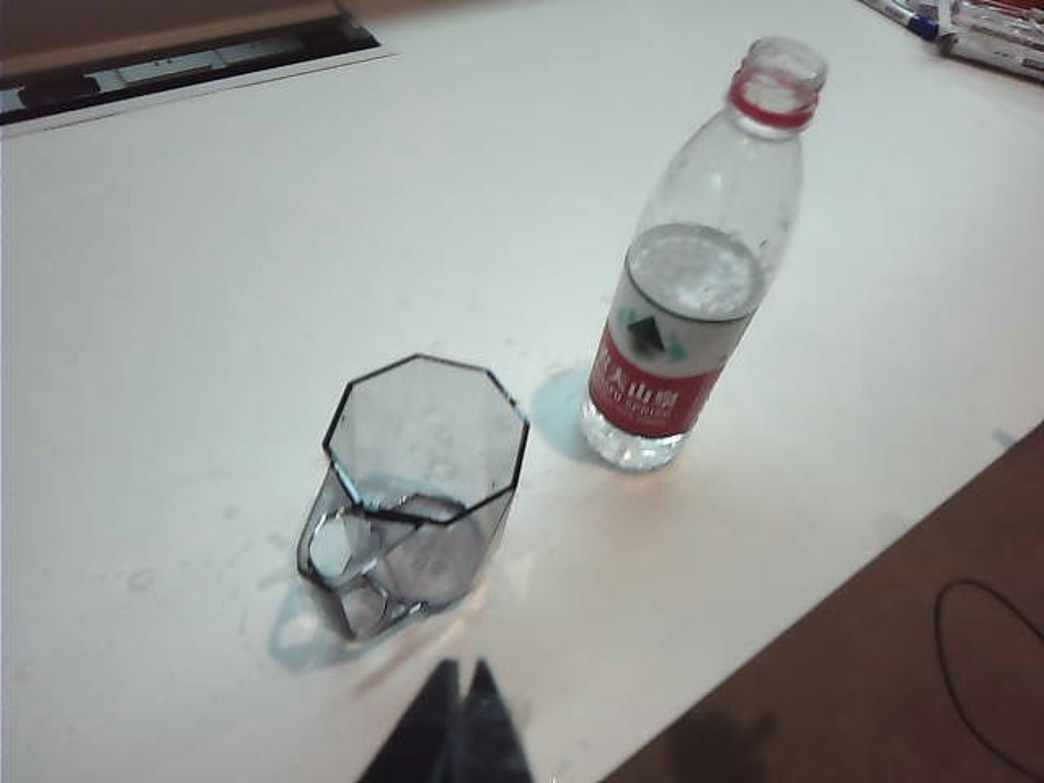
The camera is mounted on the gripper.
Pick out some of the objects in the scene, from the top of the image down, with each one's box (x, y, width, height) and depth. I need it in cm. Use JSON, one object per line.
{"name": "marker pen", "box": [940, 33, 104, 49], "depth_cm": 78.9}
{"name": "clear plastic water bottle", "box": [581, 38, 244, 432], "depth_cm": 31.2}
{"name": "clear octagonal cup", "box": [297, 354, 232, 287], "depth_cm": 37.3}

